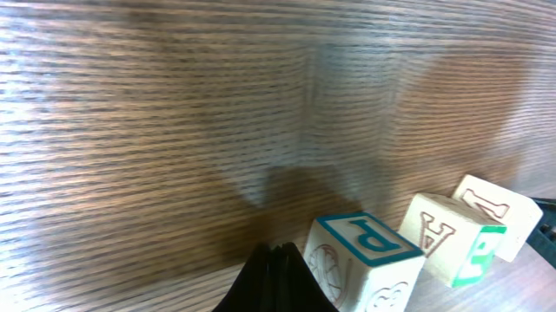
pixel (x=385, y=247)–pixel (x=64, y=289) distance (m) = 0.09
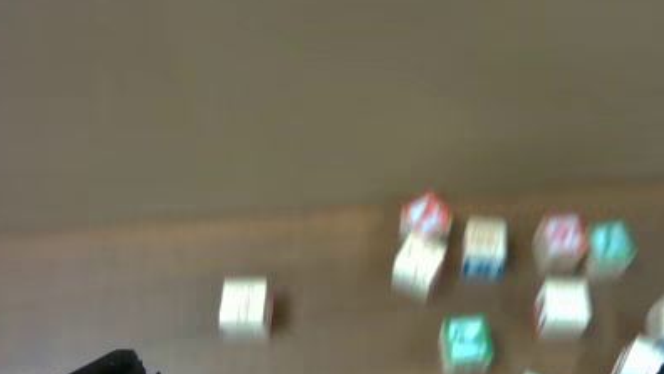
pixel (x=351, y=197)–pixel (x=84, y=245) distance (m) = 0.22
